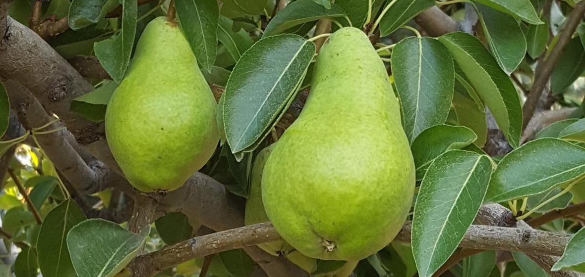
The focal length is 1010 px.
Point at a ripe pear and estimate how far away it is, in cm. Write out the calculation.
Pixel: (343, 159)
Edge pixels: (328, 258), (358, 31)
Size in the image = sqrt((358 - 328)^2 + (258 - 31)^2) = 229 px
Physical size ≈ 10.9 cm
Depth = focal length * physical size / size in the image = 1010 * 10.9 / 229 = 48.1 cm
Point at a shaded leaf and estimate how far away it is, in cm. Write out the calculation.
Pixel: (263, 87)
Edge pixels: (227, 142), (295, 35)
Size in the image = sqrt((295 - 227)^2 + (142 - 35)^2) = 127 px
Physical size ≈ 6.5 cm
Depth = focal length * physical size / size in the image = 1010 * 6.5 / 127 = 51.7 cm
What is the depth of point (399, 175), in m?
0.475
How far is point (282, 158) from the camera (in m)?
0.484
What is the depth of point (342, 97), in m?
0.501
